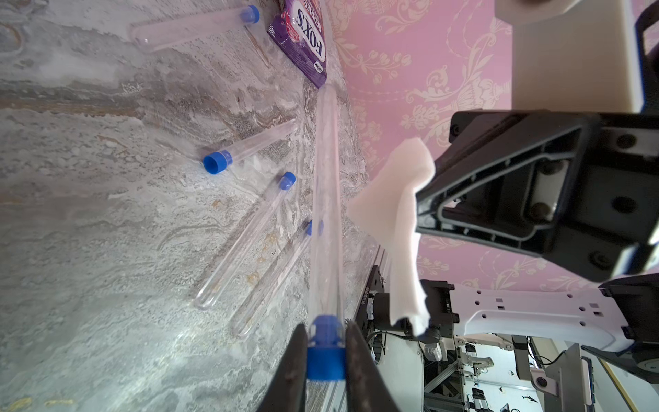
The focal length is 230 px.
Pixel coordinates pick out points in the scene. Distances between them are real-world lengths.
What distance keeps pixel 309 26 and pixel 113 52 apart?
269 millimetres

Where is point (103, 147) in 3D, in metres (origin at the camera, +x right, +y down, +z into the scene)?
(-0.130, -0.030, 0.134)

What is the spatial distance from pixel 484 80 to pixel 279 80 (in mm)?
483

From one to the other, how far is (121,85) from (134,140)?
34 mm

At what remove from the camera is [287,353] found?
0.08 meters

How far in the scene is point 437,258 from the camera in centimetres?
71.3

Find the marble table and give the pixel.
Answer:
(89, 213)

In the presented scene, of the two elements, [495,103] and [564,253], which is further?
[495,103]

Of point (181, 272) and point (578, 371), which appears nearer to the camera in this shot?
point (181, 272)

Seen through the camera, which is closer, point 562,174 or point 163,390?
point 562,174

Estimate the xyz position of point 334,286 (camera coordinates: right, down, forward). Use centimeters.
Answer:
(0.3, 3.4, 10.0)

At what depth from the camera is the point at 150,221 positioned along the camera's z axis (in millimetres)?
150

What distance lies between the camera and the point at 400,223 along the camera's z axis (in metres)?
0.09

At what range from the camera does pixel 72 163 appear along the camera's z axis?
0.12m

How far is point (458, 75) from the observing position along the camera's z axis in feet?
1.76

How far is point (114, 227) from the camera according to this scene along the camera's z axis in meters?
0.13

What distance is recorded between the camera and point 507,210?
12.3cm

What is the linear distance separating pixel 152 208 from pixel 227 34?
18.5 cm
